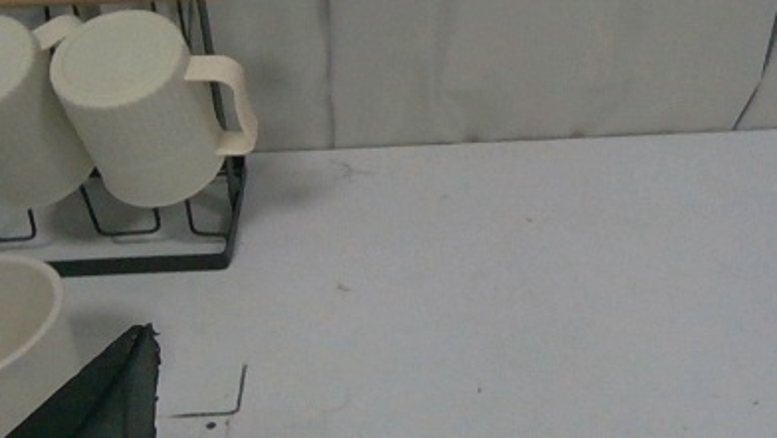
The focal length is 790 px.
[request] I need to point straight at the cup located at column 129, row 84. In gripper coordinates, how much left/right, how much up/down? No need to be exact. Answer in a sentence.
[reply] It's 6 inches left and 4 inches down in the gripper's frame.
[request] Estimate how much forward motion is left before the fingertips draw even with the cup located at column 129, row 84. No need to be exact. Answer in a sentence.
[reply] It's 12 inches.
